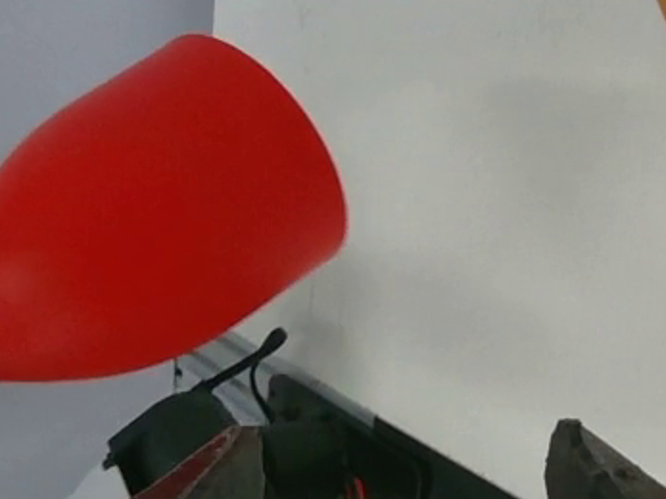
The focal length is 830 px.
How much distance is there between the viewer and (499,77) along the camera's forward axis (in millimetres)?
445

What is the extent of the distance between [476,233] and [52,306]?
285 mm

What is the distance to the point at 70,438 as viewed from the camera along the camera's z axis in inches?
32.69

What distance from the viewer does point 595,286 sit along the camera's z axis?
384mm

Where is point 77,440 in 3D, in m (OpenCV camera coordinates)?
(-0.252, 0.192, 0.836)

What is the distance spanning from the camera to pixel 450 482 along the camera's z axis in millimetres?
475

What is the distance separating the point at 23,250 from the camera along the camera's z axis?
21.9 centimetres

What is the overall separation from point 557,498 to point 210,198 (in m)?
0.13

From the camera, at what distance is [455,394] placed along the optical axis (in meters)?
0.47

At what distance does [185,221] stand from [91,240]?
0.95 inches

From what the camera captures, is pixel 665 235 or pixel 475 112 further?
pixel 475 112

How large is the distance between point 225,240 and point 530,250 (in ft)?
0.76

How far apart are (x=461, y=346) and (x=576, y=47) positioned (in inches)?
6.81

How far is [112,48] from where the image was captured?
761mm

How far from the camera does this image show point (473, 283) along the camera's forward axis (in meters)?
0.46

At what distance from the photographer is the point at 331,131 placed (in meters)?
0.59

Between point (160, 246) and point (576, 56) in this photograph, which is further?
point (576, 56)

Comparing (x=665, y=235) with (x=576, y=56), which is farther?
(x=576, y=56)

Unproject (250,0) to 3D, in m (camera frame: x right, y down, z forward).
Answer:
(-0.064, -0.199, 0.701)

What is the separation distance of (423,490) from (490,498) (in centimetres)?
5.8

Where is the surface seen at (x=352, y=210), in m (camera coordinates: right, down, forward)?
(0.015, -0.025, 0.569)

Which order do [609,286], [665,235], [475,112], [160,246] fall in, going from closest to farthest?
[160,246]
[665,235]
[609,286]
[475,112]

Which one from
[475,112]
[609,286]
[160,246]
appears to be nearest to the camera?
[160,246]
